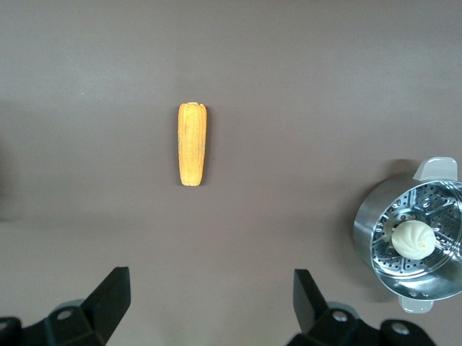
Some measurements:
Input: Let me check the distance from the perforated steel steamer bowl at 427,197 to the corn at 193,113.
Output: 50.0 centimeters.
Input: Please estimate the real-world length of the corn, taking its longest visible dimension.
Output: 15.2 centimeters.
Input: would the corn be more than 3 centimeters across
Output: Yes.
